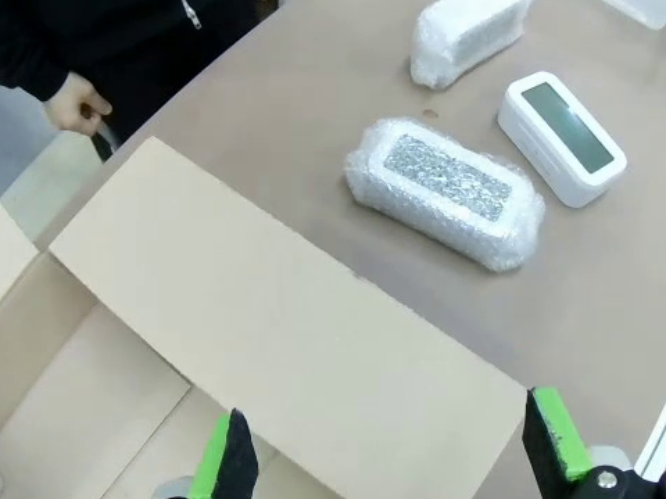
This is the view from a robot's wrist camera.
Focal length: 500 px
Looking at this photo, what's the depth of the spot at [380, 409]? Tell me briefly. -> Roughly 276mm.
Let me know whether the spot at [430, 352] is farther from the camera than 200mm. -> yep
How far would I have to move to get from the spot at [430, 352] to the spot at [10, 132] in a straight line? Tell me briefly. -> Around 1688mm, point to point.
